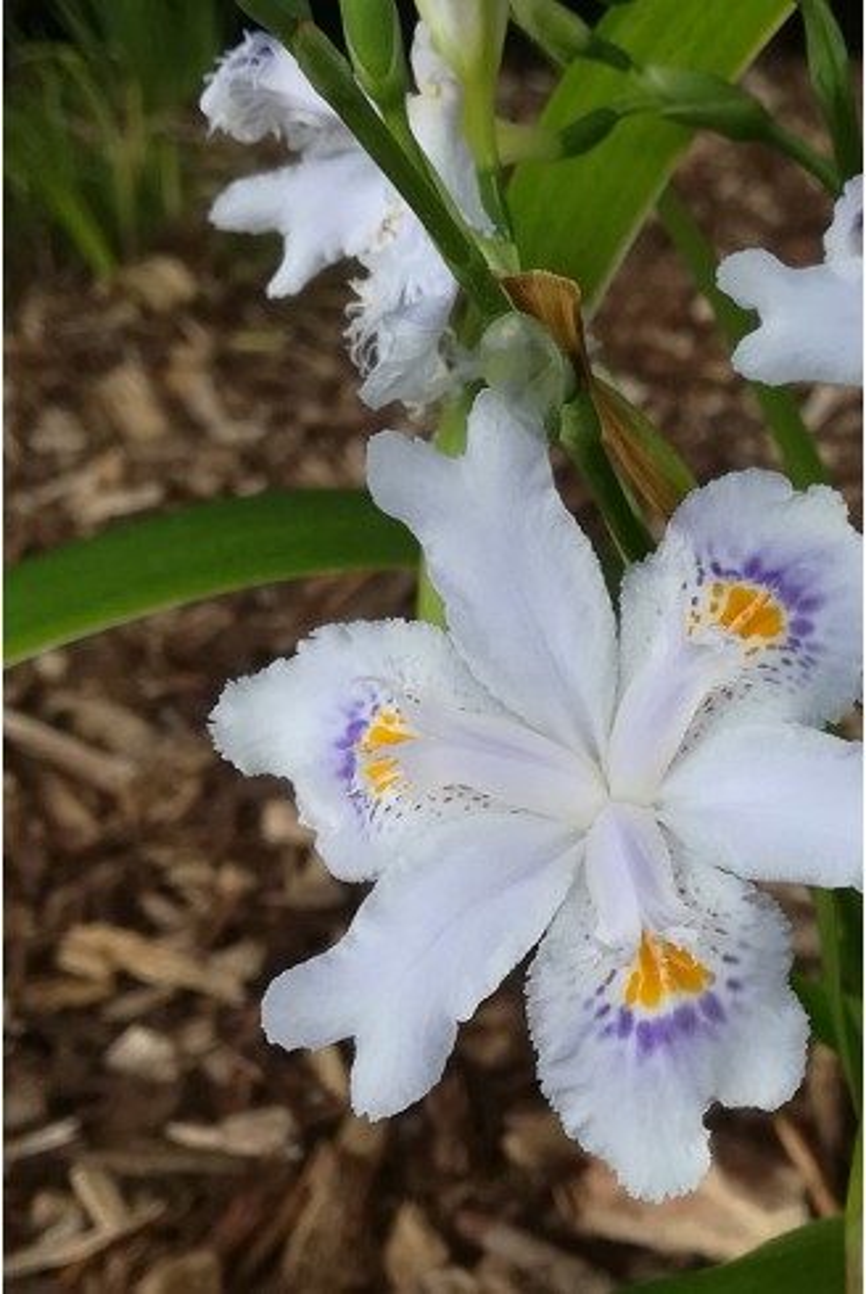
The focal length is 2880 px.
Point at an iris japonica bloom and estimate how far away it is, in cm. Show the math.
Location: (352, 209)
Edge pixels: (257, 33), (444, 389)
Size in pixels = sqrt((444 - 257)^2 + (389 - 33)^2) = 402 px
Physical size: about 3.2 cm
Depth = focal length * physical size / size in pixels = 2880 * 3.2 / 402 = 22.9 cm
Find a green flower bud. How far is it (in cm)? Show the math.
Location: (706, 101)
Edge pixels: (634, 72), (772, 128)
Size in pixels = sqrt((772 - 634)^2 + (128 - 72)^2) = 149 px
Physical size: about 1.2 cm
Depth = focal length * physical size / size in pixels = 2880 * 1.2 / 149 = 23.2 cm
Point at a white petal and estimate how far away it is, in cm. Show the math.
Location: (392, 743)
Edge pixels: (217, 706), (603, 793)
Size in pixels = sqrt((603 - 217)^2 + (793 - 706)^2) = 396 px
Physical size: about 2.7 cm
Depth = focal length * physical size / size in pixels = 2880 * 2.7 / 396 = 19.6 cm
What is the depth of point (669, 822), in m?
0.191
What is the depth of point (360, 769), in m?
0.199
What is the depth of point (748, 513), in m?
0.189
